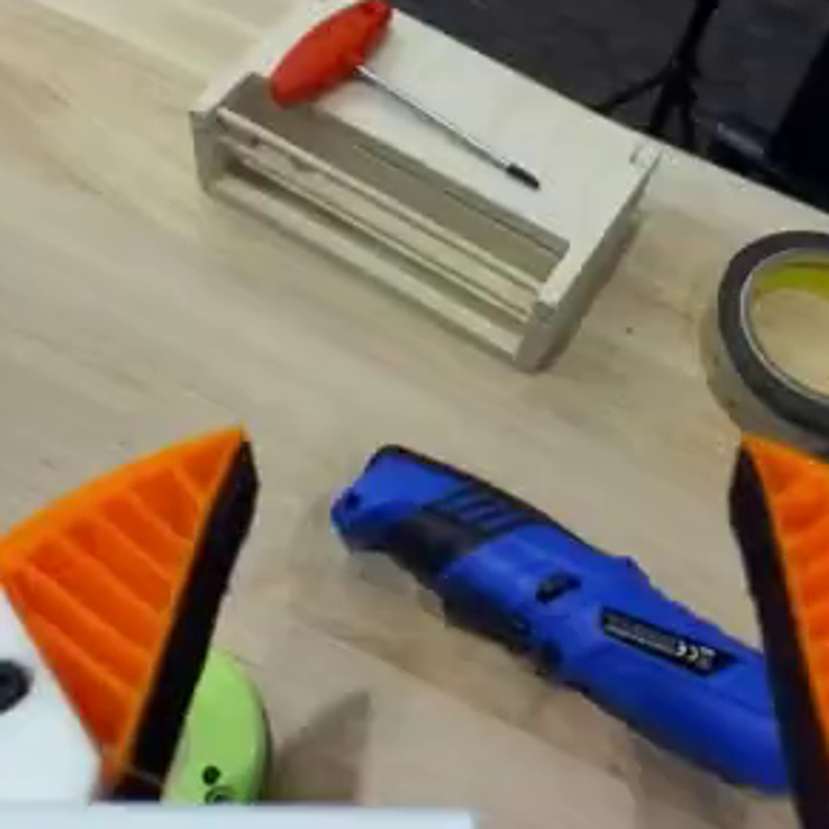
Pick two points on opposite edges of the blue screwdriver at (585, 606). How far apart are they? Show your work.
True span ~ 5.1 cm
Opposite edges: (545, 673), (616, 556)
Span in the image = sqrt((616 - 545)**2 + (673 - 556)**2) = 137 px
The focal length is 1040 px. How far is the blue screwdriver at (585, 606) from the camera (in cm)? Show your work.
Depth = focal length * true span / span in the image = 1040 * 5.1 / 137 = 38.7 cm
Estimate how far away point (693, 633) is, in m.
0.379
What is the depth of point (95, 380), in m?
0.442
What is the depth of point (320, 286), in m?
0.480
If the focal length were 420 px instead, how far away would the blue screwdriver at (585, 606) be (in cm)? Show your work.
Depth = focal length * true span / span in the image = 420 * 5.1 / 137 = 15.6 cm
